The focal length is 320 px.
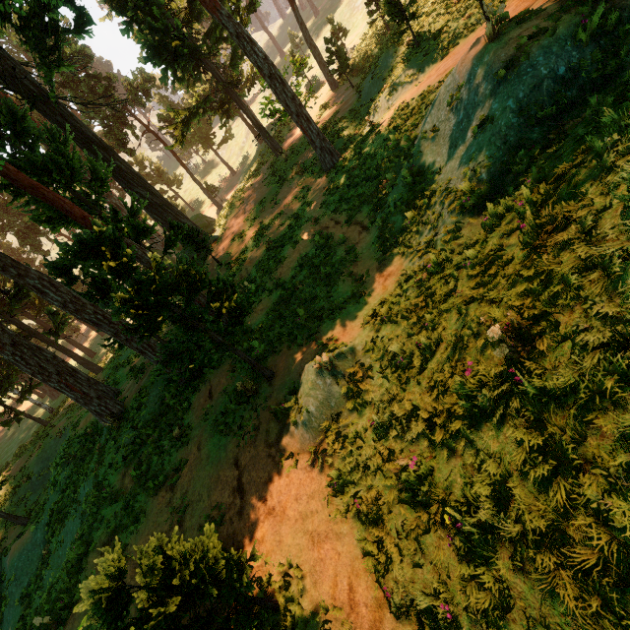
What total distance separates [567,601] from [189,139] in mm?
54452

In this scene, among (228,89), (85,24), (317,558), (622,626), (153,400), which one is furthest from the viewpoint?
(228,89)

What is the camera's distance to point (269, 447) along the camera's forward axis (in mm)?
8359

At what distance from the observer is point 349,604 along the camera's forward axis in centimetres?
523

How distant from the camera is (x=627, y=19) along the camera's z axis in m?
5.79

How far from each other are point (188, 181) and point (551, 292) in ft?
244

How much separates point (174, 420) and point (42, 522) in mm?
11811

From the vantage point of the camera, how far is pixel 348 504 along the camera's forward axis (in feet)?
20.1

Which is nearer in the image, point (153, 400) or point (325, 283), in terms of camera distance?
point (325, 283)

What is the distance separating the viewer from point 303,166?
2167 cm

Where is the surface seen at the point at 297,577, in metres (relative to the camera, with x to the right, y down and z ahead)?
(-0.33, 5.01, 6.02)

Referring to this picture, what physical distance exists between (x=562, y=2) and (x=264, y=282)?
12264 millimetres

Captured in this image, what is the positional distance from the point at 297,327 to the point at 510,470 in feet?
25.4

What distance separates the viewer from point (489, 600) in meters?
3.48

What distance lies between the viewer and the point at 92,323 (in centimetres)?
1081

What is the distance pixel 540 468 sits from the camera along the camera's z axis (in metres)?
3.04

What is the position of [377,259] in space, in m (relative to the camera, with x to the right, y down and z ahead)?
(1.98, -1.77, 10.00)

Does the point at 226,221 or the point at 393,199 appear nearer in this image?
the point at 393,199

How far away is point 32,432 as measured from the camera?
29.5m

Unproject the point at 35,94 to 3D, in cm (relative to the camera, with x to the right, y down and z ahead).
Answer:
(-1517, -1196, 1712)

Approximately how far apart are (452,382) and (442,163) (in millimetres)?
6958

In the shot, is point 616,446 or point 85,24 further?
point 85,24

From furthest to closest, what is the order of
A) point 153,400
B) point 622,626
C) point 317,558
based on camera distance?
point 153,400
point 317,558
point 622,626
